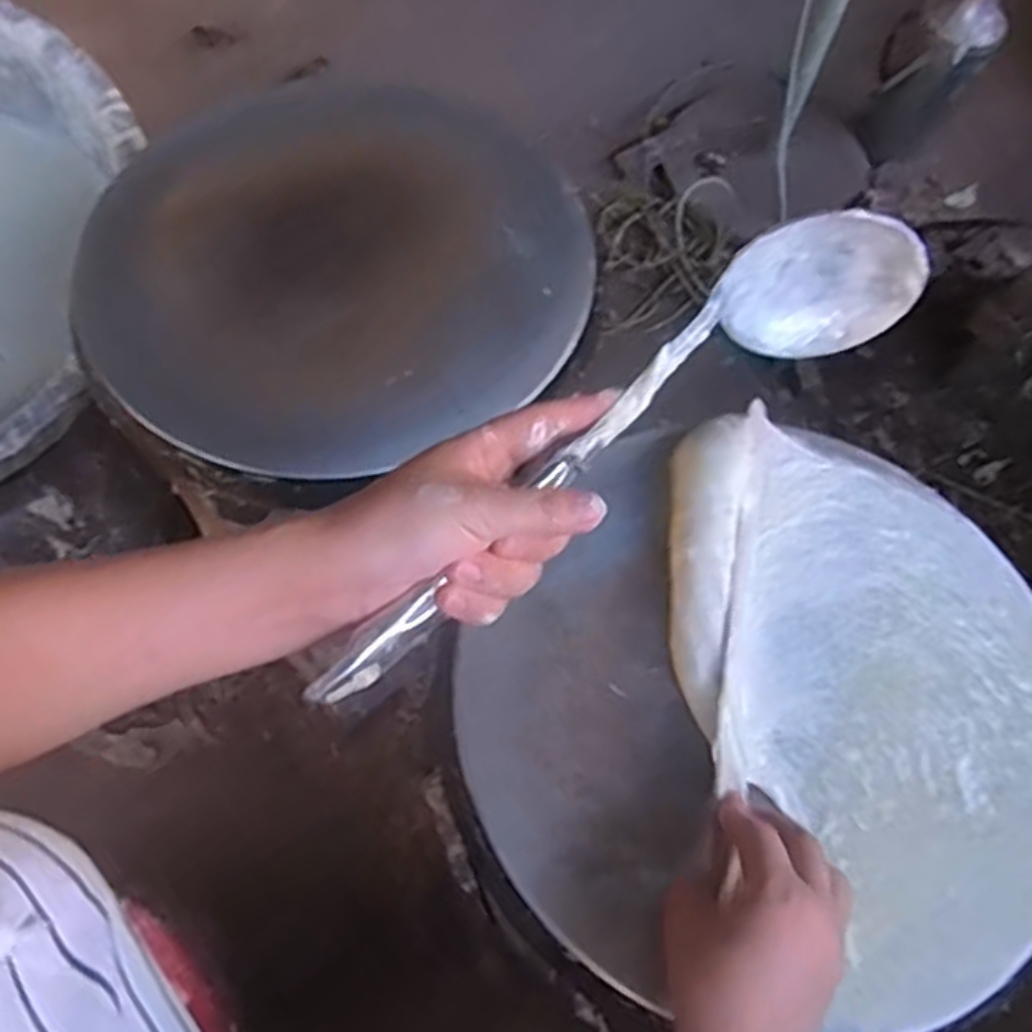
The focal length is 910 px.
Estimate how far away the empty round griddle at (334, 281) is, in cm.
65.0
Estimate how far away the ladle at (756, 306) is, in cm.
39.4
